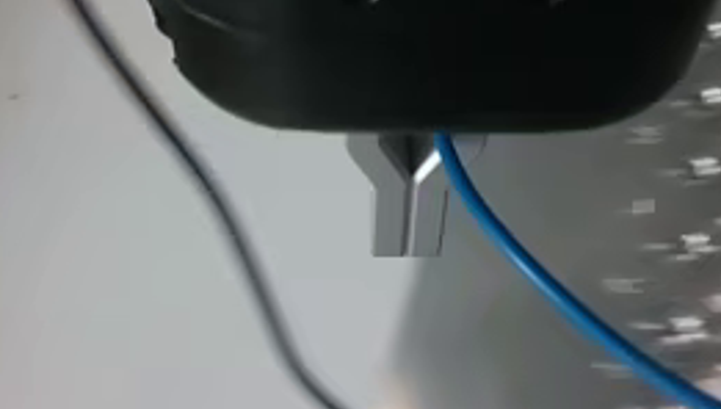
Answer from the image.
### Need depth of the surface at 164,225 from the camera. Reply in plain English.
Around 9.7 inches.

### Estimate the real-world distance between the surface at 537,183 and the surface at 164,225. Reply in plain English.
That's roughly 4.3 inches.

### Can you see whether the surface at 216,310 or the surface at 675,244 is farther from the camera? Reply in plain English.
The surface at 216,310 is deeper.

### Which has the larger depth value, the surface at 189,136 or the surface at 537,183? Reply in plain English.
The surface at 189,136 is further.

